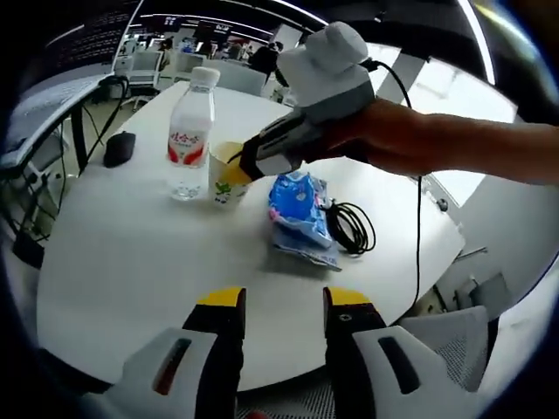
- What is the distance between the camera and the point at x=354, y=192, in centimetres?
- Around 49.4 centimetres.
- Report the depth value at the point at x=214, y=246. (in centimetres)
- Somewhere near 20.8 centimetres.
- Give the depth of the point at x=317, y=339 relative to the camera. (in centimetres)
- 17.2 centimetres, roughly.
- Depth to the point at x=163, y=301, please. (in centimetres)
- 13.5 centimetres, roughly.
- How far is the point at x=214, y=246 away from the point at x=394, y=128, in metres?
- About 0.223 metres, straight-line.
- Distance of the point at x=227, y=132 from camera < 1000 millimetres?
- Yes.
